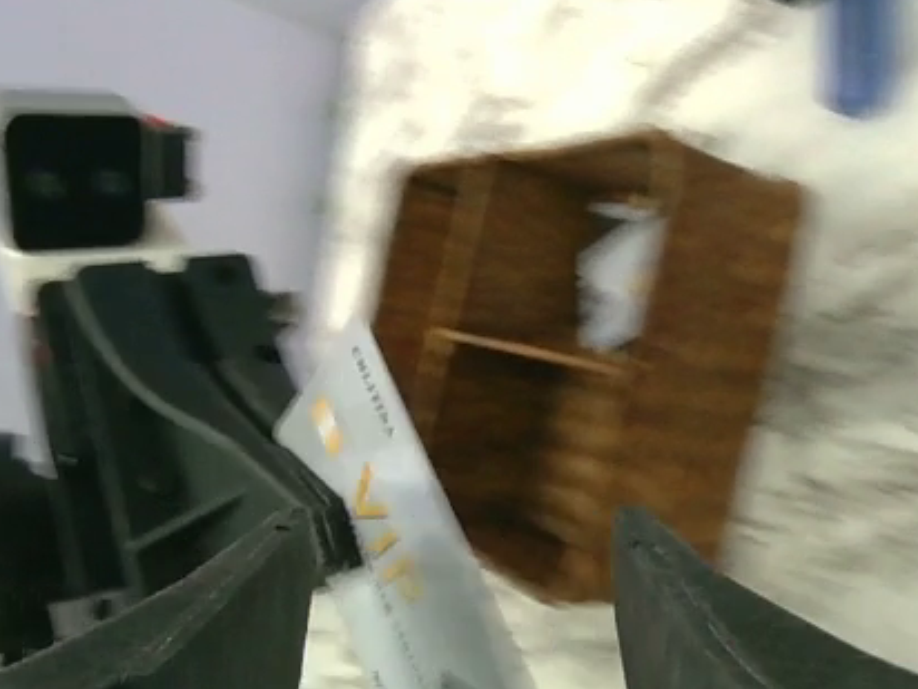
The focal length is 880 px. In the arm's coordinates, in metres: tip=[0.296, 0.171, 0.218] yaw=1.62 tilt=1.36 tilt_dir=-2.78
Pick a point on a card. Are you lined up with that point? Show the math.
Card: pixel (408, 609)
Where the gripper would land, going straight down: (458, 528)
Error right in the image ≈ -0.019 m
Error up in the image ≈ -0.012 m
Image right, in the arm's axes = (cos(yaw), sin(yaw)) = (cos(1.62), sin(1.62)) = (-0.049, 0.999)
Image up, in the arm's axes = (-sin(yaw), cos(yaw)) = (-0.999, -0.049)
Move = error right × image right + error up × image up = -0.019 × (-0.049, 0.999) + (-0.012) × (-0.999, -0.049) = (0.013, -0.018) m
New position = tip + move = (0.296, 0.171) + (0.013, -0.018) = (0.309, 0.153) m
Distance to move = √(0.013² + (-0.018)²) = 0.022 m
Lined up (within 0.02 m)? 0.022 ≥ 0.02, so no
